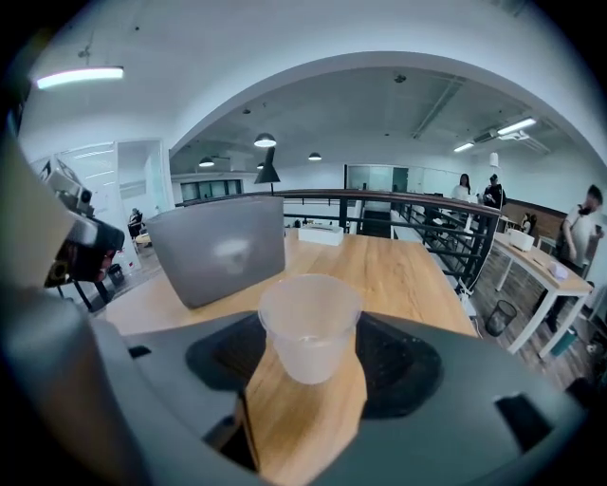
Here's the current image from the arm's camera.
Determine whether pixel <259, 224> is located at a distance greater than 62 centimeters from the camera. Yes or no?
No.
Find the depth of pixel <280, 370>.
Approx. 18.8 centimeters.
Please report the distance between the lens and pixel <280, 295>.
Approx. 10.6 centimeters.
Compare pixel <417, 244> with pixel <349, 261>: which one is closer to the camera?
Pixel <349, 261>.
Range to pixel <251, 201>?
Approx. 32.4 centimeters.
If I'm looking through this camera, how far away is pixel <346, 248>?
Approx. 63.7 centimeters.
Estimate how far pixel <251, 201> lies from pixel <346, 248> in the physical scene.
Approx. 45.7 centimeters.
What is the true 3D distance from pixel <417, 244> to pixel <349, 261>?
Approx. 43.9 centimeters.
